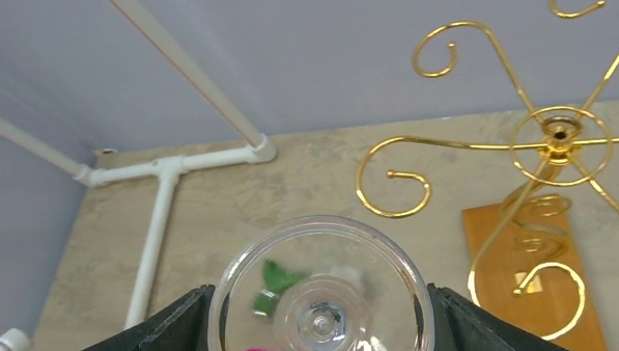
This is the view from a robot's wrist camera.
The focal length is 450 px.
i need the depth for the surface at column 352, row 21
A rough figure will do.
About 56 centimetres
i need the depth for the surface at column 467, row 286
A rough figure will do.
About 55 centimetres
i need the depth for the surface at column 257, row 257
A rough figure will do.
About 14 centimetres
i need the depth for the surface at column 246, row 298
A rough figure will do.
About 14 centimetres
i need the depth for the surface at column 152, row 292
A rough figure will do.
About 73 centimetres
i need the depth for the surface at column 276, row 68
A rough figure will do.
About 66 centimetres
